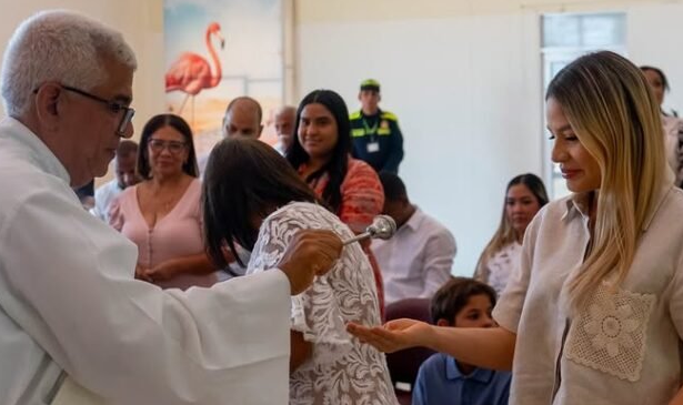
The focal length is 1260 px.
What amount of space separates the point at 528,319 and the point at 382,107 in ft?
26.1

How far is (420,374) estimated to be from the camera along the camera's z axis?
3.82 metres

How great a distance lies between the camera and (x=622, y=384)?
6.50 ft

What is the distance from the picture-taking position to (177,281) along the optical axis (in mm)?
4707

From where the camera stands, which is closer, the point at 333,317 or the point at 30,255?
the point at 30,255

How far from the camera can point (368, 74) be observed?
1006 centimetres

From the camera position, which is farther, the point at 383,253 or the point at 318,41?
the point at 318,41

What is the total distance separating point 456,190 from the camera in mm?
9707

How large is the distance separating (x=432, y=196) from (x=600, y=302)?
7835 mm

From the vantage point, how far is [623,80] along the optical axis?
77.5 inches

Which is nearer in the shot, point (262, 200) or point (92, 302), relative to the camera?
point (92, 302)

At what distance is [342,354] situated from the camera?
2275mm

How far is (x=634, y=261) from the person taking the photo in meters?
1.98

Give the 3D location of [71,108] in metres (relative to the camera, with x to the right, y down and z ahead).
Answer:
(-0.39, -0.14, 1.88)

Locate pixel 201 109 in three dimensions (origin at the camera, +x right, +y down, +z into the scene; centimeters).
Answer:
(-117, -78, 1074)

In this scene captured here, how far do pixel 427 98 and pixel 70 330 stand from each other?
8.21 meters

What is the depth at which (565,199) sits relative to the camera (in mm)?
2157

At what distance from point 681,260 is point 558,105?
0.31 meters

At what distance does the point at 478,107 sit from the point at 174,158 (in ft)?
16.3

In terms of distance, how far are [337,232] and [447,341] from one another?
28 centimetres

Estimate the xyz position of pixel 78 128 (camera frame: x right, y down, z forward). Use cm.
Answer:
(-39, -11, 189)

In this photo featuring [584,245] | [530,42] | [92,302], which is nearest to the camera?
[92,302]

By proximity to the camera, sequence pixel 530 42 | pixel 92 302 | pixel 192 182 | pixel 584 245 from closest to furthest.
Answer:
pixel 92 302
pixel 584 245
pixel 192 182
pixel 530 42
